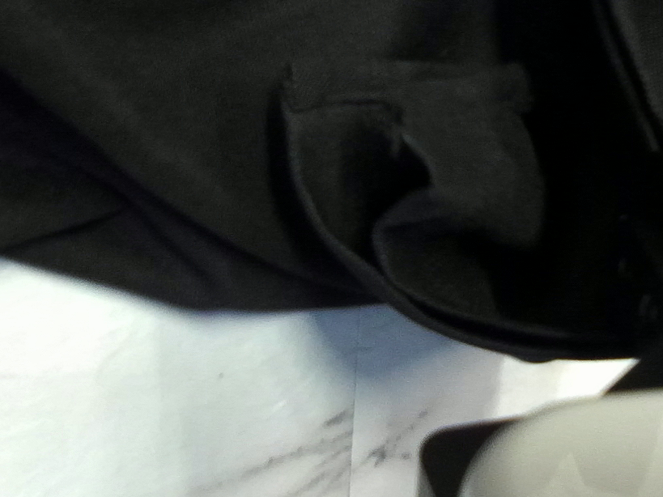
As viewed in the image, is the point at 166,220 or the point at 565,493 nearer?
the point at 565,493

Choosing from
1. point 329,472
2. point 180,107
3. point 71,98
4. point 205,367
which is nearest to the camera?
point 71,98

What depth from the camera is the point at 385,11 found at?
0.173 metres

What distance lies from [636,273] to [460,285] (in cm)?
5.1

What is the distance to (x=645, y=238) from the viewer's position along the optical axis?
0.139 metres

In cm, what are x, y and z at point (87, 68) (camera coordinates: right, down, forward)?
(-3.6, -2.7, 12.6)

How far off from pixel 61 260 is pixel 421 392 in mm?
116

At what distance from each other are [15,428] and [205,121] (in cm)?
6.9

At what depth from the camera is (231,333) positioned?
193mm

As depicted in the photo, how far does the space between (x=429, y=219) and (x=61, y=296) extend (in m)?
0.074

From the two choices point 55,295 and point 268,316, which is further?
point 268,316

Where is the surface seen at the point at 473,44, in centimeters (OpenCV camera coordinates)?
(3.3, -4.7, 19.2)

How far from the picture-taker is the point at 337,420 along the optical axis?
8.66 inches

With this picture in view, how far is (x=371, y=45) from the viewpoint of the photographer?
0.174 meters

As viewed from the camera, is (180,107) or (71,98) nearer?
(71,98)

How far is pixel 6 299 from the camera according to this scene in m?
0.159

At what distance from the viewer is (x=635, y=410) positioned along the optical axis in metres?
0.079

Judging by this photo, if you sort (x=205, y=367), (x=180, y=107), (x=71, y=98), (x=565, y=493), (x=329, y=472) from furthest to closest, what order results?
(x=329, y=472)
(x=205, y=367)
(x=180, y=107)
(x=71, y=98)
(x=565, y=493)

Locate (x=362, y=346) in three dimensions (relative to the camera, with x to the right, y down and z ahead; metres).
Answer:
(0.008, 0.025, 0.221)

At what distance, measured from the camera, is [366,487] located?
0.763 ft

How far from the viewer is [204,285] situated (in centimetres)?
17.6

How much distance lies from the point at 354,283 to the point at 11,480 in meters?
0.079

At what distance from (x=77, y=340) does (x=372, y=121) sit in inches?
2.89
